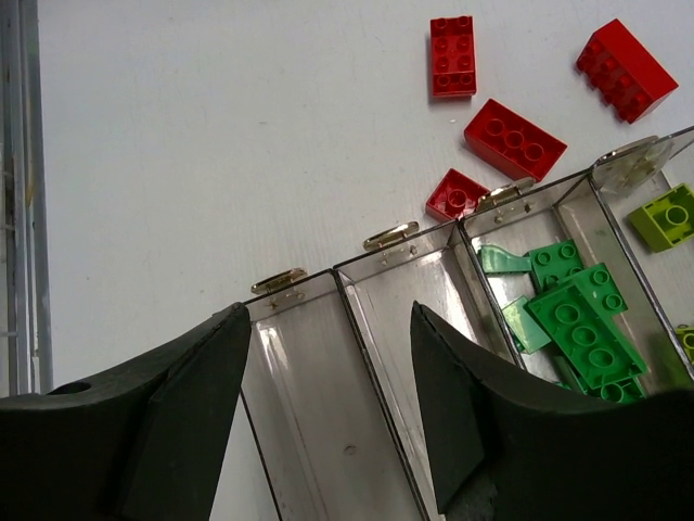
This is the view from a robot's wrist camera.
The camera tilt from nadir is 14 deg.
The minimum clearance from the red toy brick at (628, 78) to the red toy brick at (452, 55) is 2.9 inches.
